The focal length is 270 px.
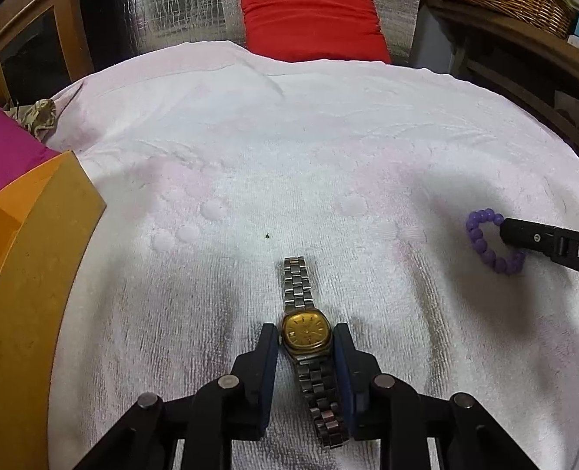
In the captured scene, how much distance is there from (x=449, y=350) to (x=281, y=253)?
0.108 metres

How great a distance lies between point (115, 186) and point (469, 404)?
0.279m

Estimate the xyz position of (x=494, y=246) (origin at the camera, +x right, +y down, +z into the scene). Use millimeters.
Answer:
(140, 4, 144)

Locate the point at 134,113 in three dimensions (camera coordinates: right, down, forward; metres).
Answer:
(-0.259, -0.210, 0.361)

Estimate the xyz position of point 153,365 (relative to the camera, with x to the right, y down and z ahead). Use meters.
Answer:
(-0.069, 0.063, 0.109)

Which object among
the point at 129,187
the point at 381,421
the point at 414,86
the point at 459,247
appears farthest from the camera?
the point at 414,86

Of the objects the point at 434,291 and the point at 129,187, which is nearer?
the point at 434,291

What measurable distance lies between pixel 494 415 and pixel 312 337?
0.108m

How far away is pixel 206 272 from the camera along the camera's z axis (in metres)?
0.147

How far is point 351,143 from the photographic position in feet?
0.713

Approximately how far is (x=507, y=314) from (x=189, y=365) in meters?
0.178

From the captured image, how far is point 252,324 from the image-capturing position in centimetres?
12.7

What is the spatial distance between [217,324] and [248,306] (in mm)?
19

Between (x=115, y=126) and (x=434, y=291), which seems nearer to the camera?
(x=434, y=291)

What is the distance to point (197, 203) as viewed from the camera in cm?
18.4

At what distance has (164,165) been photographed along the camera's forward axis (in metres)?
0.212

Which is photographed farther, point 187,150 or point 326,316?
point 187,150

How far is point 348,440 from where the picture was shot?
84 mm

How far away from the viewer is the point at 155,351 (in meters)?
0.114

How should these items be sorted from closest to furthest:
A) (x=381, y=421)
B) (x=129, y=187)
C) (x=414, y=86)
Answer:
(x=381, y=421) < (x=129, y=187) < (x=414, y=86)

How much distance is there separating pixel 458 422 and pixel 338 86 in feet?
1.275

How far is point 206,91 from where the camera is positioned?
0.353 metres

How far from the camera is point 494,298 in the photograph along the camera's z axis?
0.398ft
